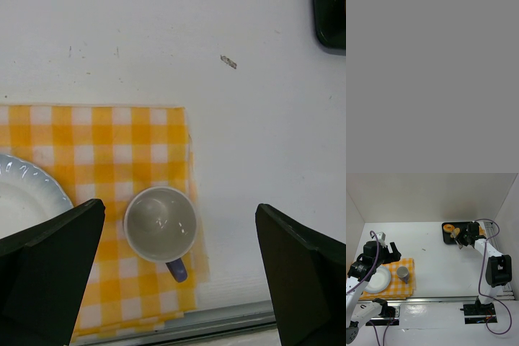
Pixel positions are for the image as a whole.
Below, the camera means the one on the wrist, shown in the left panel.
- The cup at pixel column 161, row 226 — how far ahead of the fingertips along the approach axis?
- The cup at pixel column 161, row 226: 10.4cm.
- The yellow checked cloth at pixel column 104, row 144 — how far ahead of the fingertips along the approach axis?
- The yellow checked cloth at pixel column 104, row 144: 18.5cm.
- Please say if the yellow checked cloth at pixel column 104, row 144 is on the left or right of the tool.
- Easy: left.
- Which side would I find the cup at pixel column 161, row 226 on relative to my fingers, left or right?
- Should be left.
